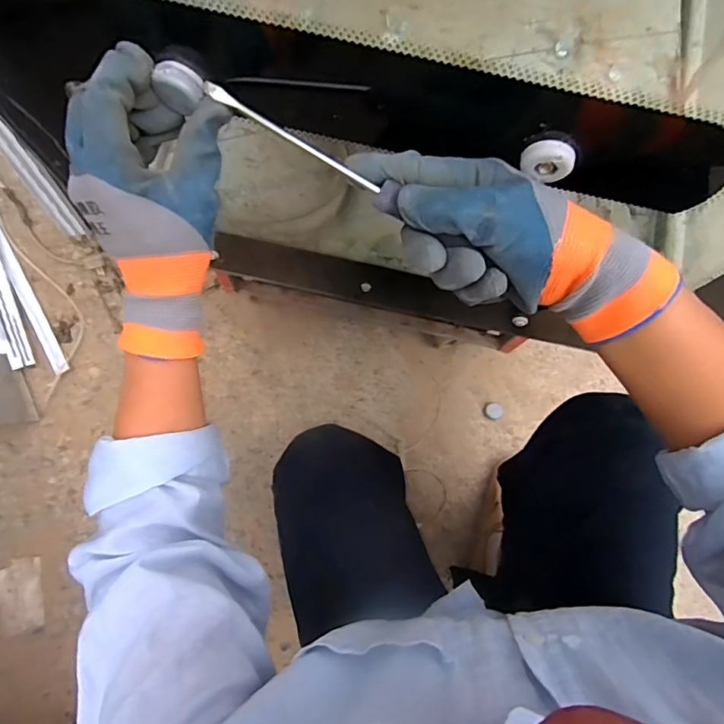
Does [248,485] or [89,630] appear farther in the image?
[248,485]

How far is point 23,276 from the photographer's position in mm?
953

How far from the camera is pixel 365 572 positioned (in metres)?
0.649

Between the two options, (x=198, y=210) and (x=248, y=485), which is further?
(x=248, y=485)

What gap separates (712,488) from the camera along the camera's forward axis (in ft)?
1.021

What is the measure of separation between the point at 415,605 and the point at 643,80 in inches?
23.16

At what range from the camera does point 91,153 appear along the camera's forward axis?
0.287 metres

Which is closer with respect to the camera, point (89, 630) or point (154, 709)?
point (154, 709)

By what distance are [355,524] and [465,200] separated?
1.686 feet

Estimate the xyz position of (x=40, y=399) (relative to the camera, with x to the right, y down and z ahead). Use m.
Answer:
(-0.603, 0.074, 0.903)

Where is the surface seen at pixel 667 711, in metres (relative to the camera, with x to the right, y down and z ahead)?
(0.137, 0.158, 0.218)

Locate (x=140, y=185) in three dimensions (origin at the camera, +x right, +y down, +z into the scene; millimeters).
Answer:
(-133, -104, 298)

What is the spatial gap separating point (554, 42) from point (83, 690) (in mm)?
456

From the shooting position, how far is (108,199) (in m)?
0.292

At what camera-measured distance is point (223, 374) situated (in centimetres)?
93.7

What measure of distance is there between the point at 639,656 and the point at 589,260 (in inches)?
8.63

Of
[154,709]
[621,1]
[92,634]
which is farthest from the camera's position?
[621,1]

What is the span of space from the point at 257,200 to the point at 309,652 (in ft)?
1.438

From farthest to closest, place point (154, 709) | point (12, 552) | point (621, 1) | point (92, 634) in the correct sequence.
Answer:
1. point (12, 552)
2. point (621, 1)
3. point (92, 634)
4. point (154, 709)

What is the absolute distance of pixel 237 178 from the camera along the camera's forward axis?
54.8cm

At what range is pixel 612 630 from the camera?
0.294 m

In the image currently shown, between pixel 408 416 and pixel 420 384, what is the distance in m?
0.065

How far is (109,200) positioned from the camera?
11.52 inches
